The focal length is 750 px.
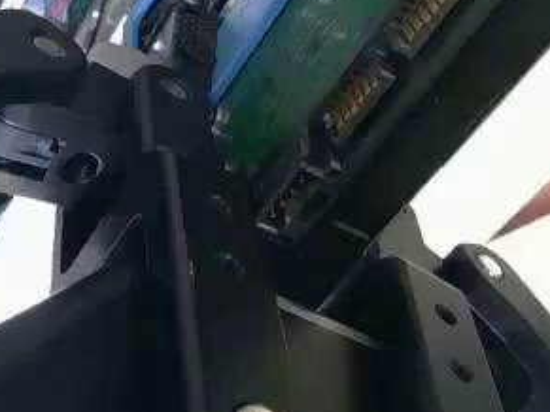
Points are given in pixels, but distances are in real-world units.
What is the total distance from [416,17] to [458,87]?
0.011 meters

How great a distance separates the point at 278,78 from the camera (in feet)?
0.401

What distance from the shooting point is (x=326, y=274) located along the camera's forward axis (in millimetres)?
119

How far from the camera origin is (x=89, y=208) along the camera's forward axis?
0.374ft

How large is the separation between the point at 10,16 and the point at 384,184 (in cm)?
6.0

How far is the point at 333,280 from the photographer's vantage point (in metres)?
0.118

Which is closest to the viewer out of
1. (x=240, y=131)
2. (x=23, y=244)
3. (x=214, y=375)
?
(x=214, y=375)

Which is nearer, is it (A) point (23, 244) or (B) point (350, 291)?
(B) point (350, 291)

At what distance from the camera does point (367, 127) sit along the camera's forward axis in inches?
4.24

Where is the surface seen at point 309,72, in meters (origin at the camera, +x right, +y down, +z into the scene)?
(0.005, -0.021, 0.116)

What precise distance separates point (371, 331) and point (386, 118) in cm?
2.9

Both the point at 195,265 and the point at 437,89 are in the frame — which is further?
the point at 437,89

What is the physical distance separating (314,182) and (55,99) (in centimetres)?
4.0

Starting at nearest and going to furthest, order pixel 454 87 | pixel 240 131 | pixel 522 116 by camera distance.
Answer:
pixel 454 87 < pixel 240 131 < pixel 522 116

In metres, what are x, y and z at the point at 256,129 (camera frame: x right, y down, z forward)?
(-0.003, -0.013, 0.124)

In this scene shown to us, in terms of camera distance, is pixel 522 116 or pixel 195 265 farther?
pixel 522 116

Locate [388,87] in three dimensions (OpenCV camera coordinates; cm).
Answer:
(1.6, -1.7, 10.5)

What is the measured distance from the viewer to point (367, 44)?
0.346 feet

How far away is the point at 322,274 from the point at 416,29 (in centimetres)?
4.0

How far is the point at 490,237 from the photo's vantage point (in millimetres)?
626

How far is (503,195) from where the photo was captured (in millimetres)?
591

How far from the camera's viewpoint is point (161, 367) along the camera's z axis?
73mm

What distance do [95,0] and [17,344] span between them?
0.358 m
